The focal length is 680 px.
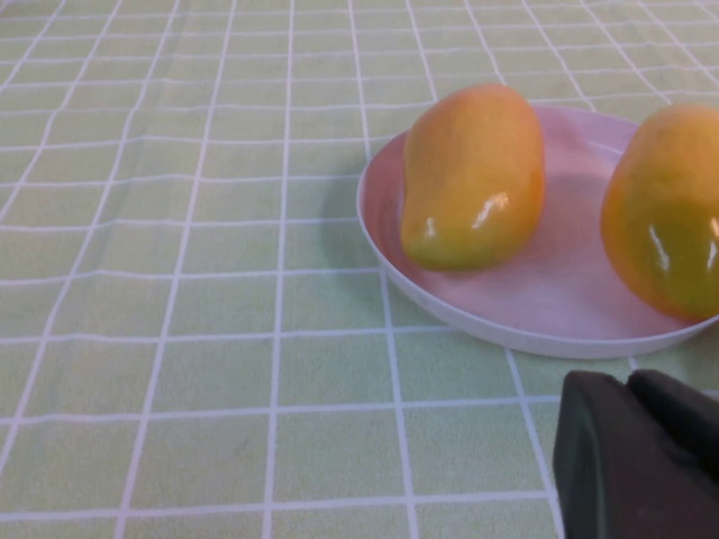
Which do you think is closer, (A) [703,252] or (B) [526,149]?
(A) [703,252]

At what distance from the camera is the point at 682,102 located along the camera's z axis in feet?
1.429

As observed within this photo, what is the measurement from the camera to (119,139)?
0.407 metres

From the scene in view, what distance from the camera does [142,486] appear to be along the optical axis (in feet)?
0.772

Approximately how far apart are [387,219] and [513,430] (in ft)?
0.416

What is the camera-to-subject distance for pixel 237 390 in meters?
0.266

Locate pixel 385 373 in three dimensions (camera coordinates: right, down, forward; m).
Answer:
(0.012, 0.038, 0.271)

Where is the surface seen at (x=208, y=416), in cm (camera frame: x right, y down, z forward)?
(-5.5, 5.2, 25.7)

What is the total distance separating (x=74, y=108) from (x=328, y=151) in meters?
0.171

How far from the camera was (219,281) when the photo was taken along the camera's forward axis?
0.314 m

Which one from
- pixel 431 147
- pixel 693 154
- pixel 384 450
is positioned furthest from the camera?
pixel 431 147

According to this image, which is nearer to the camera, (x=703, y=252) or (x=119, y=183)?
(x=703, y=252)

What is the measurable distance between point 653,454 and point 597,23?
526mm

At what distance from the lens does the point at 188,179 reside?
1.233ft

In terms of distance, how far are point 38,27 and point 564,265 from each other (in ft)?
1.486

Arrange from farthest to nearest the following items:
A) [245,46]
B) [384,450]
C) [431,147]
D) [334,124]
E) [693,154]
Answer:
1. [245,46]
2. [334,124]
3. [431,147]
4. [693,154]
5. [384,450]

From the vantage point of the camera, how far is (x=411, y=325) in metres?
0.291

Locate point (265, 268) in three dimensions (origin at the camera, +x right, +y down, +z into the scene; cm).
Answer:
(-4.2, -0.5, 31.9)

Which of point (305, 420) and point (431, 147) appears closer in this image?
point (305, 420)

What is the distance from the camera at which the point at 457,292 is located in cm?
30.0

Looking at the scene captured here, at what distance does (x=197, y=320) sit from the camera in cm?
29.5

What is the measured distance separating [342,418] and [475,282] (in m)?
0.093

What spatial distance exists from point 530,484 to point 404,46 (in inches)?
14.48
